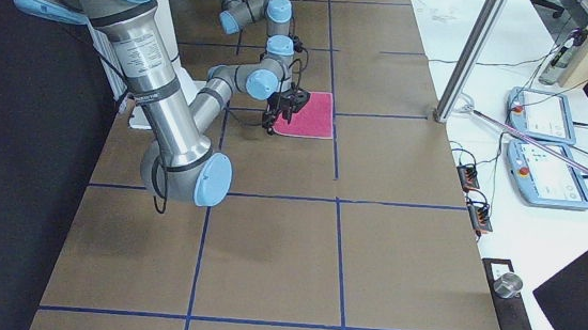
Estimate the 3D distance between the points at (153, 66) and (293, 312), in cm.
68.0
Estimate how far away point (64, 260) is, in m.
1.115
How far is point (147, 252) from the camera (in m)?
1.128
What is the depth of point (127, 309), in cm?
103.3
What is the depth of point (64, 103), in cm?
124.9
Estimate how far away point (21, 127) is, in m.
1.037
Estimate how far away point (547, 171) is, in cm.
142.1
